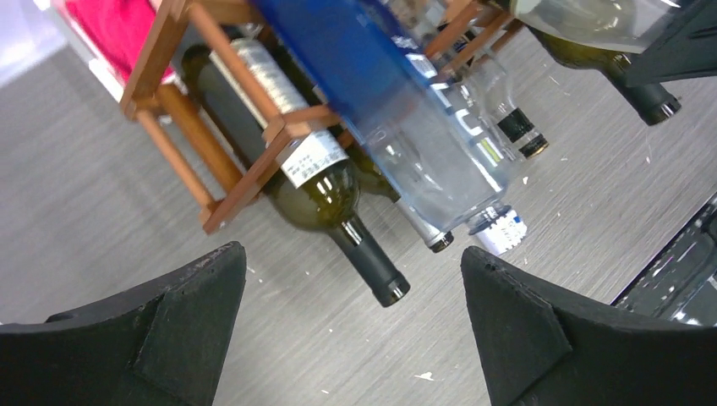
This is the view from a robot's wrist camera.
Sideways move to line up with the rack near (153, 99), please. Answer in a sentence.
Laterally, the rack near (153, 99) lies away from the gripper tips by 16.6 centimeters left.
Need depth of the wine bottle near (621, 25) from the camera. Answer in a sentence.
Measured from the camera, the wine bottle near (621, 25) is 23.9 centimeters away.
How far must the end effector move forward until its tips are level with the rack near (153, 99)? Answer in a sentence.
The remaining forward travel before the fingers are even with the rack near (153, 99) is 17.6 centimeters.
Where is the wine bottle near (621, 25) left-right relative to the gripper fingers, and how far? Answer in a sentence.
The TCP must translate sideways to align with the wine bottle near (621, 25), by 17.6 centimeters right.
